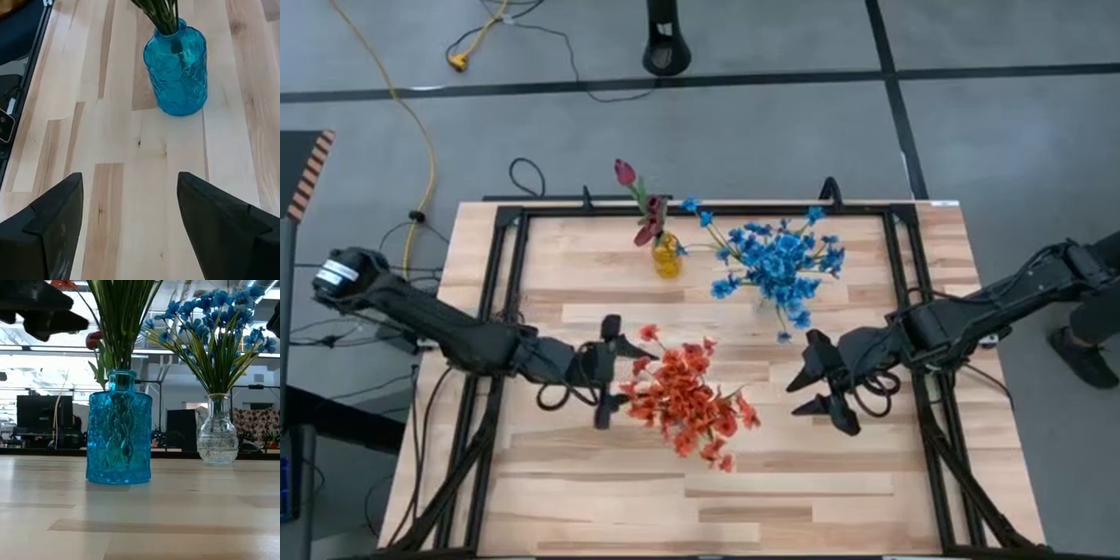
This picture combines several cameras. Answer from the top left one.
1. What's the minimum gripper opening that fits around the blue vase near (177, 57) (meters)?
0.058 meters
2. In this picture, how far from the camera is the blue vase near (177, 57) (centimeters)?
23.9 centimeters
